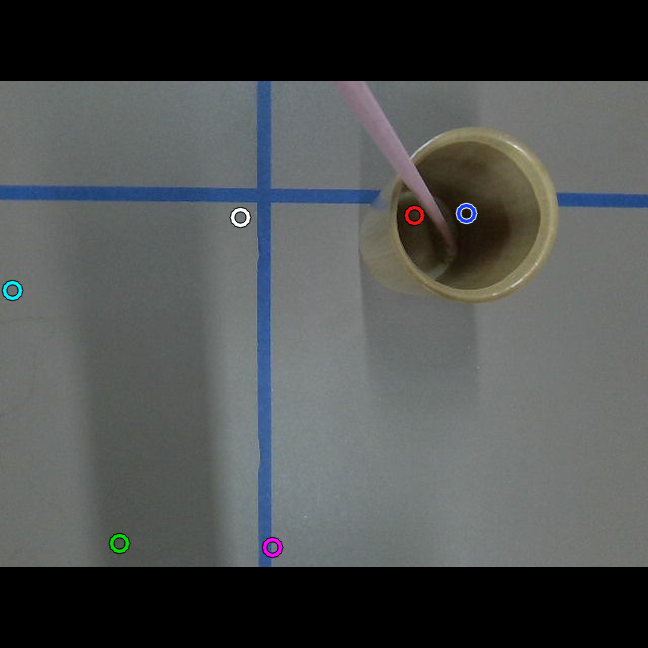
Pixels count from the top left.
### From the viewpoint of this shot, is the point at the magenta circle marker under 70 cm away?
yes

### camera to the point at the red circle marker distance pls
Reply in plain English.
Looking through the camera, the point at the red circle marker is about 33.6 cm away.

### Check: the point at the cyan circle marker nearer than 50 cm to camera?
yes

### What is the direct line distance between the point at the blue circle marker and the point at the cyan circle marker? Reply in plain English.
The distance from the point at the blue circle marker to the point at the cyan circle marker is 32.5 cm.

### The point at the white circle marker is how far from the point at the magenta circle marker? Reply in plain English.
From the point at the magenta circle marker to the point at the white circle marker it is 25.2 cm.

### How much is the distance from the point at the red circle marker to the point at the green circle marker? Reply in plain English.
Going straight from the point at the red circle marker to the point at the green circle marker covers 33.1 cm.

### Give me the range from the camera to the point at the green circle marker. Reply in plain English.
In this image, the depth of the point at the green circle marker is roughly 35.7 cm.

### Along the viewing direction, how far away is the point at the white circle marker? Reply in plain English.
The distance between the lens and the point at the white circle marker is 33.9 cm.

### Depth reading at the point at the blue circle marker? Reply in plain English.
The camera depth at the point at the blue circle marker is 31.2 cm.

